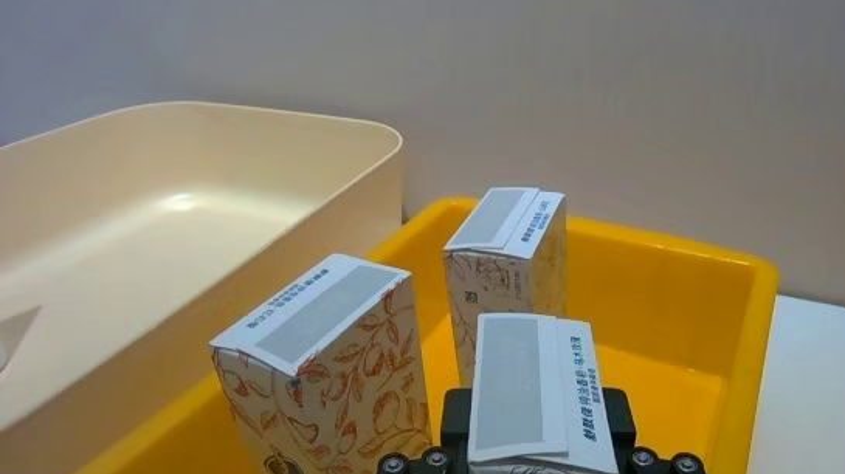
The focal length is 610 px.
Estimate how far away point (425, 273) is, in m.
0.322
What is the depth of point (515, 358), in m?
0.165
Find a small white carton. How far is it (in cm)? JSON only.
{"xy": [543, 462], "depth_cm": 14.3}
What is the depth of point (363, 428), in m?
0.205
